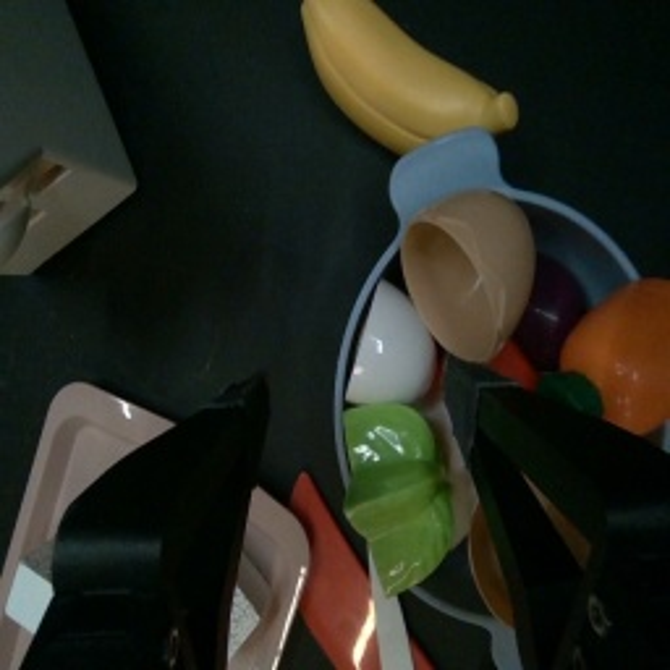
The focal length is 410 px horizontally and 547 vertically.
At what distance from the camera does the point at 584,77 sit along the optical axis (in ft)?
0.594

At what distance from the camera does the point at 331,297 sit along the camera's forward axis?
0.661 ft

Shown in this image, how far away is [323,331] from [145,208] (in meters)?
0.105

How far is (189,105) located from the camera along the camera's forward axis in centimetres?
20.8

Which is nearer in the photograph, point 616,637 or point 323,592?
point 616,637

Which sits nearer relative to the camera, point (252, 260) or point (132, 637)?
point (132, 637)

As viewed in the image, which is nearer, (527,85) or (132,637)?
(132,637)

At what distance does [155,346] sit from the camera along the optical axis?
0.213 metres

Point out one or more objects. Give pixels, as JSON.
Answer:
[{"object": "grey-blue bowl", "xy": [451, 179]}, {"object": "ridged green starfruit", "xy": [396, 493]}, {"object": "grey bowl", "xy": [537, 223]}]

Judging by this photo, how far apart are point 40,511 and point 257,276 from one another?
15.4cm

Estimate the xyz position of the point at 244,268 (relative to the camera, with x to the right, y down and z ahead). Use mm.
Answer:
(-45, -25, 205)

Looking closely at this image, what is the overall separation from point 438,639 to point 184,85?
0.830ft

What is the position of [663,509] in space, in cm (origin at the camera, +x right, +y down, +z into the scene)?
(5.7, 2.3, 7.1)

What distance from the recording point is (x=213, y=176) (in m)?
0.206

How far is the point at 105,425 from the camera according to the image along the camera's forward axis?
0.212 m

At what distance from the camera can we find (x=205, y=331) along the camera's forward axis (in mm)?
209

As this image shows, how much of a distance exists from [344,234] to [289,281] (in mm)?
32

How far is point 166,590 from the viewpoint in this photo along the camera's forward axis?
71 mm
